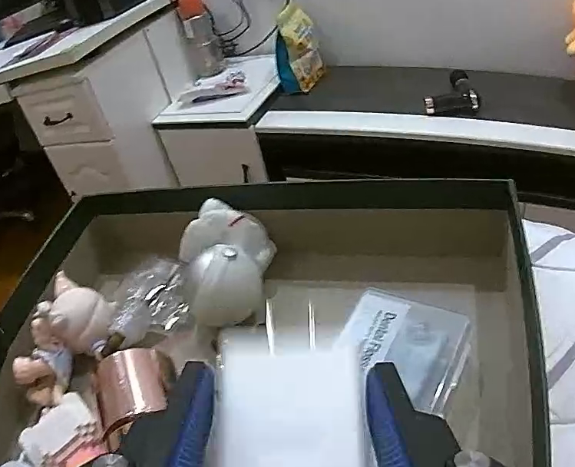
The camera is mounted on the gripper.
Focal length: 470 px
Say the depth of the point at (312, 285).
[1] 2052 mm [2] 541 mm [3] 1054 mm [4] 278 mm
4
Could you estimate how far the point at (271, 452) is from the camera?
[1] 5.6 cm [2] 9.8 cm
2
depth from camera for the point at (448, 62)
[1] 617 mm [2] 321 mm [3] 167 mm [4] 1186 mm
4
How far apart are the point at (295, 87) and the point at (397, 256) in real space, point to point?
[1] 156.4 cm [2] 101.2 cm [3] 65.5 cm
2
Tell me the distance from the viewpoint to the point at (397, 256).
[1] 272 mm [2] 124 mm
1
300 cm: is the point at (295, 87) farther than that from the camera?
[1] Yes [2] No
2
